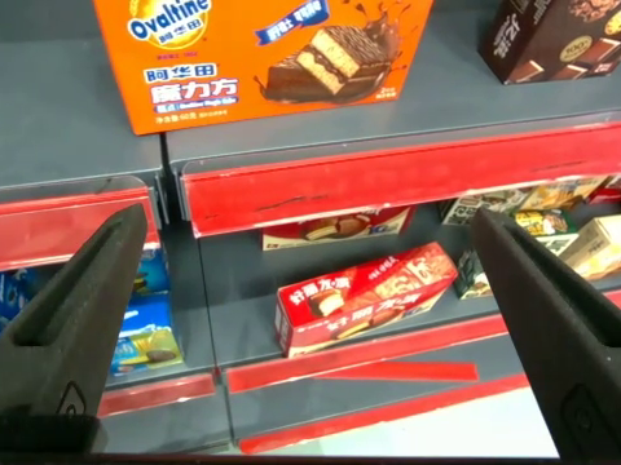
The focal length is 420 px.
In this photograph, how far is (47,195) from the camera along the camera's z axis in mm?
235

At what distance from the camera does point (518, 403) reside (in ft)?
3.580

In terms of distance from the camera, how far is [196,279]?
633 mm

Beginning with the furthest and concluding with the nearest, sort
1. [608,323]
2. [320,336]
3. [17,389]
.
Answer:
1. [320,336]
2. [608,323]
3. [17,389]

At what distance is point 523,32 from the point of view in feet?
0.936

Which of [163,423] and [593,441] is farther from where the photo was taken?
[163,423]

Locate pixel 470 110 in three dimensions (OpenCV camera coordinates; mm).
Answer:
(107, -83, 293)

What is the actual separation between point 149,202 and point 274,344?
0.401 meters

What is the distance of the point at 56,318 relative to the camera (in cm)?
7.6

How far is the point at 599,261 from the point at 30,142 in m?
0.726

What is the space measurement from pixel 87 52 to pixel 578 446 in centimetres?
35.4

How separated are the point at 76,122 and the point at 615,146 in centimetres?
37.2

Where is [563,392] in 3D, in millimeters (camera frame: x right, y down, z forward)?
(49, 31, 85)

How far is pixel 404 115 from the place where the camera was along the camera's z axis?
283 millimetres

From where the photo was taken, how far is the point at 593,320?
86 millimetres

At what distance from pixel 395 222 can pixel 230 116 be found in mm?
479

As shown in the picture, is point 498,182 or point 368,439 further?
point 368,439

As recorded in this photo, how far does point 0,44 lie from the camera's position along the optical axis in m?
0.292

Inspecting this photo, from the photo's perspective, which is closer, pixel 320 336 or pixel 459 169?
pixel 459 169

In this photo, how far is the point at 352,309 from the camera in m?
0.538

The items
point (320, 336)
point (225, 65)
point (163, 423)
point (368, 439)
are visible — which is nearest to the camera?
point (225, 65)

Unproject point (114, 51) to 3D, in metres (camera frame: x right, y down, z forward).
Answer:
(-0.097, -0.090, 0.201)

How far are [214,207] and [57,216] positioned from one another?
8.8 cm
